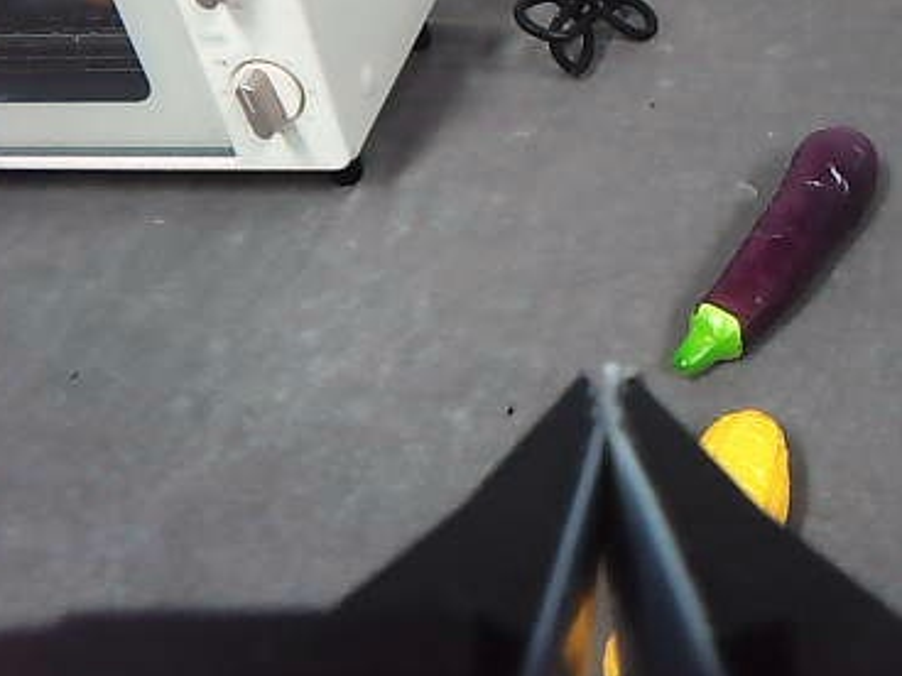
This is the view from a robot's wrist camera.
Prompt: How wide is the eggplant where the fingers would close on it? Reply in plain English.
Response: Just about 35 mm.

